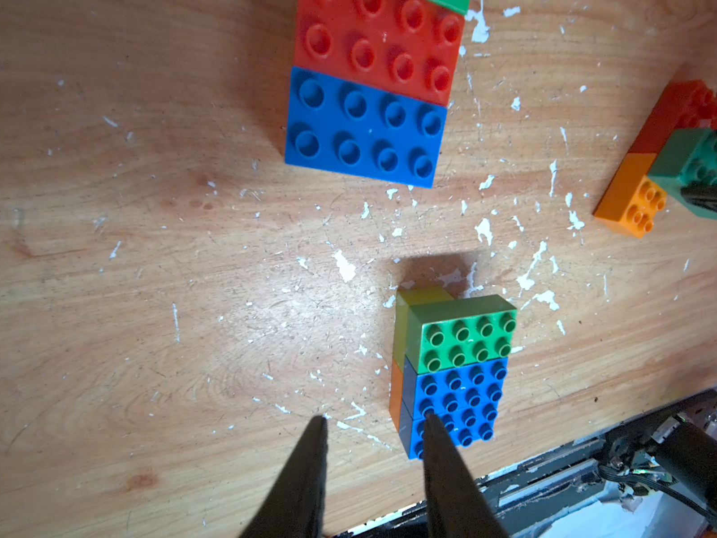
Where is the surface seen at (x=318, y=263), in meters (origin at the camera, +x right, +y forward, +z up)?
(-0.022, 0.175, 0.003)

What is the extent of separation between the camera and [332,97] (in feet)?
0.365

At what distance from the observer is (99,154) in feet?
0.436

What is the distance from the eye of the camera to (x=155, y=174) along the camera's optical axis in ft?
0.460

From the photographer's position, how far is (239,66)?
0.134 m

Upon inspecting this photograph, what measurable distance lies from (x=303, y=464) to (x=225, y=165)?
0.125m

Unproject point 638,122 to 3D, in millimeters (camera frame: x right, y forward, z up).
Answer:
(198, 199, 97)

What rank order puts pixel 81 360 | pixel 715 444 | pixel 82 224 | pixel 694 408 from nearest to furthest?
pixel 82 224 < pixel 81 360 < pixel 715 444 < pixel 694 408

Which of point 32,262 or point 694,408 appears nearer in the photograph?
point 32,262

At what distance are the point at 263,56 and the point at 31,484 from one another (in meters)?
0.243

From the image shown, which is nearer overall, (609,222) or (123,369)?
(123,369)

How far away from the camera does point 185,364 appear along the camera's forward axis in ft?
0.576

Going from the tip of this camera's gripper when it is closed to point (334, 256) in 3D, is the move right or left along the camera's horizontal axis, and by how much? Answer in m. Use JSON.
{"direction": "left", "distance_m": 0.019}

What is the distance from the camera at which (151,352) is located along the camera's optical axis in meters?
0.168

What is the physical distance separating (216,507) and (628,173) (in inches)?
14.34

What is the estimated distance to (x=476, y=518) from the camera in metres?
0.060

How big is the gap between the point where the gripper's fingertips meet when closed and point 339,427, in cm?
14.1

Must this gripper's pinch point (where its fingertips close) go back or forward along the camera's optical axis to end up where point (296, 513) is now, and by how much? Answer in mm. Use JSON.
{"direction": "back", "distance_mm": 32}

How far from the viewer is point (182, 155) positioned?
14.0 centimetres

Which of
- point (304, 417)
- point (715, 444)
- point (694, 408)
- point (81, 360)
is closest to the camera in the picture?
point (81, 360)

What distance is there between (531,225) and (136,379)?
0.259 meters

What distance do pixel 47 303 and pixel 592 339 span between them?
384 mm

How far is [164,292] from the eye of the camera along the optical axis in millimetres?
159

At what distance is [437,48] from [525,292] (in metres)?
0.178

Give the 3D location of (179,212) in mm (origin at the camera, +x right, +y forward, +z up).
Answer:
(-85, 148, 26)

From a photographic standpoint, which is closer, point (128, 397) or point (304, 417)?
point (128, 397)

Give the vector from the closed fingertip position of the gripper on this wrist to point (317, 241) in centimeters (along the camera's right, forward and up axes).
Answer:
(-2.8, 7.4, 6.3)
